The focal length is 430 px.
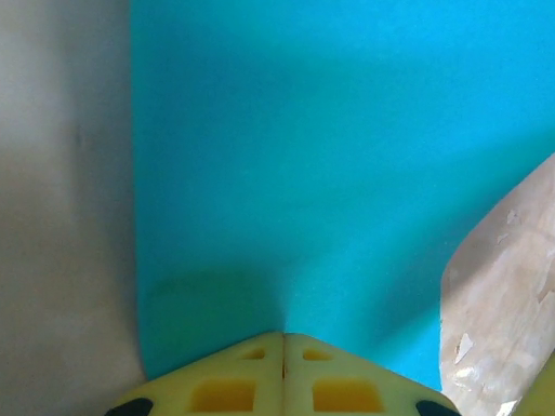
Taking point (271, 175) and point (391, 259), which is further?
point (391, 259)

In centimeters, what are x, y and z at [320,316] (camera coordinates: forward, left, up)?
(10.3, -1.0, -2.6)

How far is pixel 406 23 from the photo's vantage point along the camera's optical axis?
0.096 metres

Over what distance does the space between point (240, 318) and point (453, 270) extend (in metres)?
0.095

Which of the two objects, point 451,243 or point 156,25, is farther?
point 451,243

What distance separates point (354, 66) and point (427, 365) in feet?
0.366

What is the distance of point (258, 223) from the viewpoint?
8.3 centimetres

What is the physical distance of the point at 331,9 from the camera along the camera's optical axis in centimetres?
8.1

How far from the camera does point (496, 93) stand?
0.134 m

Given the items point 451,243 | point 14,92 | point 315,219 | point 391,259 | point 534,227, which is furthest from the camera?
point 534,227

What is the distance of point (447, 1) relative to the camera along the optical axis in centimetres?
10.2

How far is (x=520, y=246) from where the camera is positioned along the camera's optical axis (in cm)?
19.2

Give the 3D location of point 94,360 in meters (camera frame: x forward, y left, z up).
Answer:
(0.067, 0.029, -0.024)

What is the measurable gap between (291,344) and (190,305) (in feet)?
0.074

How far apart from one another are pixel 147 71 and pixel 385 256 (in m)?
0.081

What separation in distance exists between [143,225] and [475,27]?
10.2 centimetres

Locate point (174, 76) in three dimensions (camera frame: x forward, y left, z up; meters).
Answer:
(0.065, 0.016, 0.020)

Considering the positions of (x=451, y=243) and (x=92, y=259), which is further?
(x=451, y=243)

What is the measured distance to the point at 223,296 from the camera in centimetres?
8.1

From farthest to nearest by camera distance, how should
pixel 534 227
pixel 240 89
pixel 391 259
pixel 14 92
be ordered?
pixel 534 227
pixel 391 259
pixel 240 89
pixel 14 92

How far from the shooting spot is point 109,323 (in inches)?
2.65

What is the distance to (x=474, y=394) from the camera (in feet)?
0.642

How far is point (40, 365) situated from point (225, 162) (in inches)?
1.65
